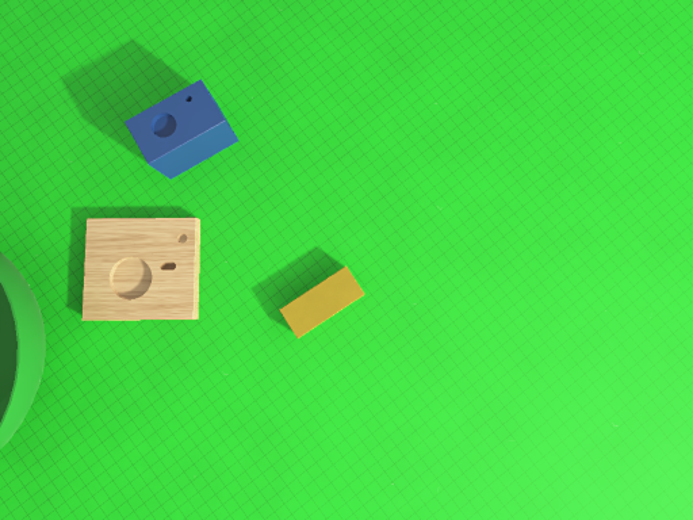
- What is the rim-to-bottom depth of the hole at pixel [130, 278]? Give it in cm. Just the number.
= 0.6
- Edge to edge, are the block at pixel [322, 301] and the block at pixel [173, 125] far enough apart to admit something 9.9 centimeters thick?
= Yes
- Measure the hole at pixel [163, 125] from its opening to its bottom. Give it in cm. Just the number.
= 0.6
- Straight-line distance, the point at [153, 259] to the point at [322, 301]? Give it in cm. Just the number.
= 15.9
